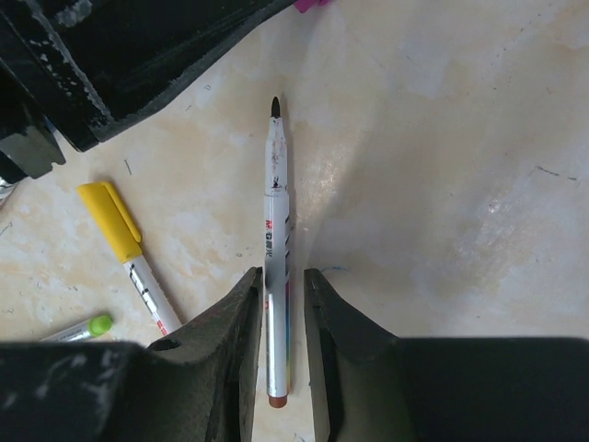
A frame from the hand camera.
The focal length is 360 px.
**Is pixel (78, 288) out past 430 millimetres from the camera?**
No

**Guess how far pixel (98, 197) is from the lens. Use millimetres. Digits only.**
167

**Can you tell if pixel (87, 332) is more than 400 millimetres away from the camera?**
No

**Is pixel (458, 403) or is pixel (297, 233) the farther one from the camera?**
pixel (297, 233)

